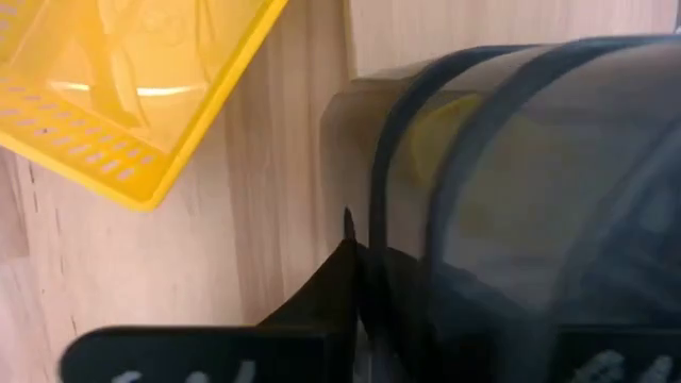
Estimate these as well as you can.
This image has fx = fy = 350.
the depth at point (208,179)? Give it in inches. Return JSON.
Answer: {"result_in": 8.3}
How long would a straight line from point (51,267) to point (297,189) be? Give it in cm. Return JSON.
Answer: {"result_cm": 15.1}
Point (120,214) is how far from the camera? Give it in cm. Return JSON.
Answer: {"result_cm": 20.3}
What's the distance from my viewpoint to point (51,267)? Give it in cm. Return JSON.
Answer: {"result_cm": 20.0}
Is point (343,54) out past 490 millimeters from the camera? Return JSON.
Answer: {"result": false}
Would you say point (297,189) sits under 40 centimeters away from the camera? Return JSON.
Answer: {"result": true}
